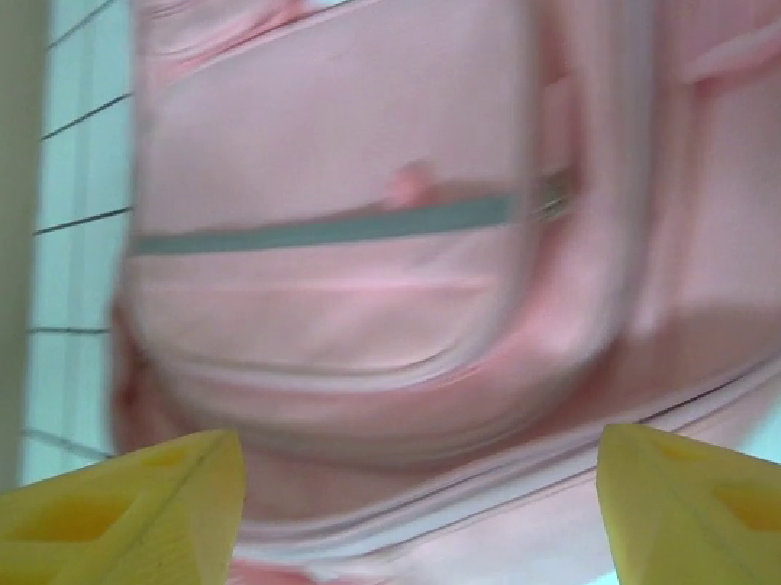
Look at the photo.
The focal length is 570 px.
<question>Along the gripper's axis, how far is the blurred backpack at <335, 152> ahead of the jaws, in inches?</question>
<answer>approx. 6.5in</answer>
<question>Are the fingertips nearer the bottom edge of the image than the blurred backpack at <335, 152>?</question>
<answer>yes</answer>
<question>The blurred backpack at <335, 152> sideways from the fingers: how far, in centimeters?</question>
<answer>left by 3.3cm</answer>
